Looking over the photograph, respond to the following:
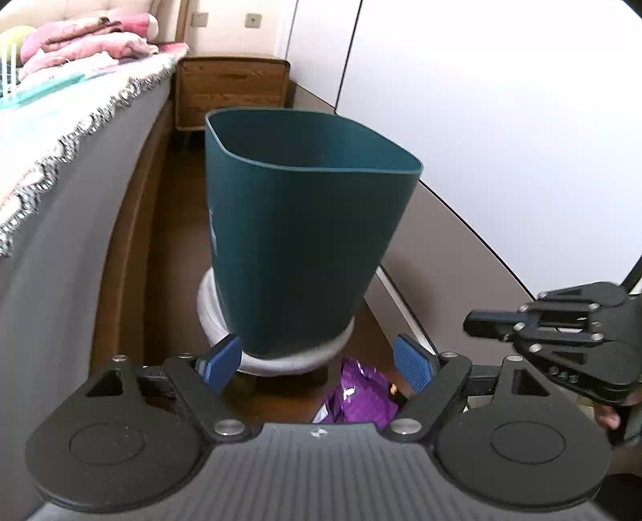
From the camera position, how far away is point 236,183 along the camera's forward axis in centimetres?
22.2

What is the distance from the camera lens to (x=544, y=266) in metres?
0.309

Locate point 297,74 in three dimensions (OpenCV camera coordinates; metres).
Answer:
(-0.100, -0.837, 1.121)

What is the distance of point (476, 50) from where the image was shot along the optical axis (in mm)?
336

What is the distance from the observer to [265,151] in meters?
0.390

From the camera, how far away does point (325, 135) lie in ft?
1.339

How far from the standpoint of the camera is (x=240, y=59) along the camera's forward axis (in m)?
0.969

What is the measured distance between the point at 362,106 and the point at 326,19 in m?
0.499

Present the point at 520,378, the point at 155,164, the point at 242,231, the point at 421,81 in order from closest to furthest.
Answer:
the point at 520,378 < the point at 242,231 < the point at 421,81 < the point at 155,164

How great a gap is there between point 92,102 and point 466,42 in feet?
1.854

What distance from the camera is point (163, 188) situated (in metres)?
0.895

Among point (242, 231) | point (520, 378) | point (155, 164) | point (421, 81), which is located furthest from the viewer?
point (155, 164)

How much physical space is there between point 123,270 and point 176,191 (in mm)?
654

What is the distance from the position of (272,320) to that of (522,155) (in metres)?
0.381

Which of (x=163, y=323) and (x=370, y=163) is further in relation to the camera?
(x=163, y=323)

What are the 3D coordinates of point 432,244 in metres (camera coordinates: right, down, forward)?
(0.201, -0.042, 0.520)

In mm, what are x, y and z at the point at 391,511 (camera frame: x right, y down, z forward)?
(12, 41, 38)

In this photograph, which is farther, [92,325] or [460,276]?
[460,276]

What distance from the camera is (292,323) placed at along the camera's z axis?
13.42 inches

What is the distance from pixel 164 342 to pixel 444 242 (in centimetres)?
55.2

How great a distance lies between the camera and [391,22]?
50.7 cm

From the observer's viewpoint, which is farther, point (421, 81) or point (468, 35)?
point (421, 81)

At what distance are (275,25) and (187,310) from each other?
57.01 inches
